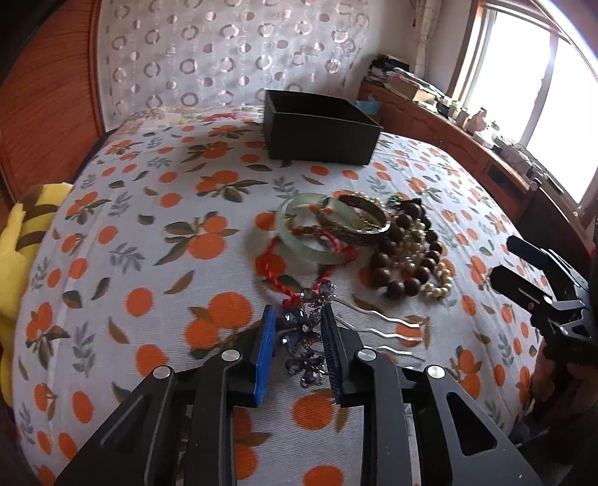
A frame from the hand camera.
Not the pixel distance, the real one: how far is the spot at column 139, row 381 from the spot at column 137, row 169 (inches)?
Roughly 9.0 in in a straight line.
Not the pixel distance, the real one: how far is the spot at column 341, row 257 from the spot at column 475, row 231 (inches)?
Roughly 8.5 in in a straight line.
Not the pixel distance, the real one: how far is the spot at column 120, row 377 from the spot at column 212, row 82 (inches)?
Roughly 84.3 in in a straight line.
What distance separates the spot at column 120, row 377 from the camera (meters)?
Maybe 0.087 m.
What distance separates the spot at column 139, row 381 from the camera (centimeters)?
Looks like 9.0 cm.
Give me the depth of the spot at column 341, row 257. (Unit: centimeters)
I'd say 15.9 cm.
